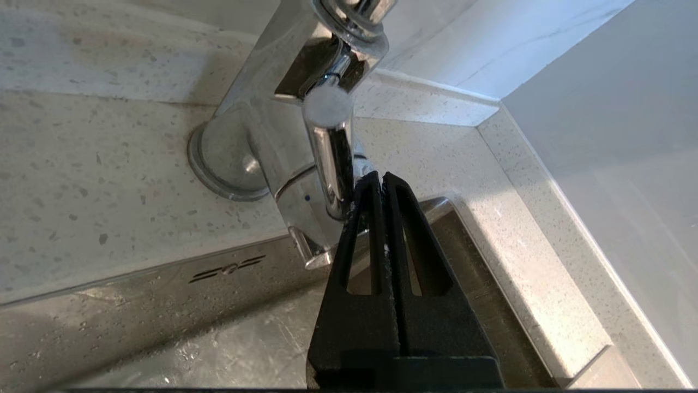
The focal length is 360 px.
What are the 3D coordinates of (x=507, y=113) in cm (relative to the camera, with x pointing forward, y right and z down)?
(50.2, 22.5, -12.5)

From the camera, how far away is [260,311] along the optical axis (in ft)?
1.332

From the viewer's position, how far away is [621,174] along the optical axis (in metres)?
0.427

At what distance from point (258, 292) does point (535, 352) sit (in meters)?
0.288

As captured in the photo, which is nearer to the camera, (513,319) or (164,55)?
(164,55)

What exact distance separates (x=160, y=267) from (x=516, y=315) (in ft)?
1.148

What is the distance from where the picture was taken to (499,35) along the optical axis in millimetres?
348

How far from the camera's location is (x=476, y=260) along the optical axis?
0.397 meters

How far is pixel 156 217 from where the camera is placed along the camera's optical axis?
7.26 inches

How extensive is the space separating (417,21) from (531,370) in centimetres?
35.0

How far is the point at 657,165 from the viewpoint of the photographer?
0.405 m

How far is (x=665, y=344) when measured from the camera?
0.422m

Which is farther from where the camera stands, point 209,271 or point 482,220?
point 482,220

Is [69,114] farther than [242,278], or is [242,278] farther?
[242,278]

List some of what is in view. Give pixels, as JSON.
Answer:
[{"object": "thin lever", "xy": [333, 158]}, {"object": "faucet", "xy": [256, 148]}]

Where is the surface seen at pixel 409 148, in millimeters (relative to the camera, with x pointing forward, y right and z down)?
(404, 68, -60)

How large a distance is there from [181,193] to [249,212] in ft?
0.138

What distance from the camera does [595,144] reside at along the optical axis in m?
0.439
